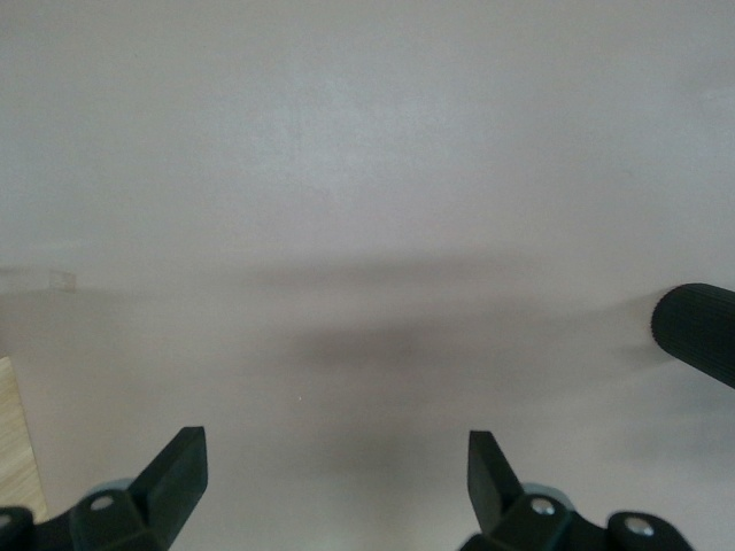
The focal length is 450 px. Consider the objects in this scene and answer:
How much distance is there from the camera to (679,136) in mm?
494

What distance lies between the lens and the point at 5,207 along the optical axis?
48.6 centimetres

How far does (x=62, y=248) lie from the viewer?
0.496 meters

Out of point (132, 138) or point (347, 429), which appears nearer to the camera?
point (132, 138)

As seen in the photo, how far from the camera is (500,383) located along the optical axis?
54.5cm

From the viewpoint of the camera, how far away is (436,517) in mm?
578

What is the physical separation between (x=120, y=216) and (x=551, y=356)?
52.9 centimetres

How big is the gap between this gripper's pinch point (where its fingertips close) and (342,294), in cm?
35.6

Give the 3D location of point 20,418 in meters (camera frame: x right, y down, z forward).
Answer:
(-0.419, 0.169, 0.527)

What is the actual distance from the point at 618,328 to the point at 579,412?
11.6cm

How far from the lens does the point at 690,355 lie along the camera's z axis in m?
0.480

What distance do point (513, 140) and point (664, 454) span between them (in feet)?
1.473

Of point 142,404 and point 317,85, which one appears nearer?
point 317,85

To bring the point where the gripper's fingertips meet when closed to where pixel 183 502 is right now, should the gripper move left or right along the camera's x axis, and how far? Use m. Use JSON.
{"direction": "left", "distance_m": 0.046}

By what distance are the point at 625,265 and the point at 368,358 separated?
0.324m

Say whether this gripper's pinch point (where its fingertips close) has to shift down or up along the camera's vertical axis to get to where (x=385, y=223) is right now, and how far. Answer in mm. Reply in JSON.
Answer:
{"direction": "up", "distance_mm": 121}

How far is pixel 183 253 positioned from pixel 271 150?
0.153 metres

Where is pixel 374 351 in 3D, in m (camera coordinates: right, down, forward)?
(0.005, 0.089, 0.531)

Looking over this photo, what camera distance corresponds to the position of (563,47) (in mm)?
472

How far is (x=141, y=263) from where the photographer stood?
0.502 meters

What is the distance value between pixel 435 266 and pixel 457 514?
33.2cm

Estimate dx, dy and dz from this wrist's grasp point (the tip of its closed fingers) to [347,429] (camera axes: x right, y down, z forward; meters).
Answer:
(-0.018, 0.129, 0.386)

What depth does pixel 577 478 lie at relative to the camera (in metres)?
0.574

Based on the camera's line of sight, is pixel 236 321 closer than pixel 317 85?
No

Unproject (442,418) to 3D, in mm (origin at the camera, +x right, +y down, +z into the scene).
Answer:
(90, 175, 551)
